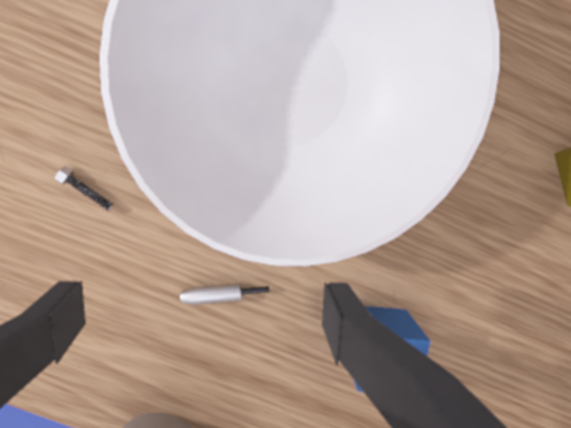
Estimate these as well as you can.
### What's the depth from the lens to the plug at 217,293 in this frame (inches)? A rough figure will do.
Somewhere near 10 inches.

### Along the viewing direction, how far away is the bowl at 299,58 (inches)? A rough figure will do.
The depth is 9 inches.

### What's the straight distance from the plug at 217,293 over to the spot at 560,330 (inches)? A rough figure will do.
Best guess: 9 inches.

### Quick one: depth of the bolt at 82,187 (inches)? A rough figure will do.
It's about 9 inches away.

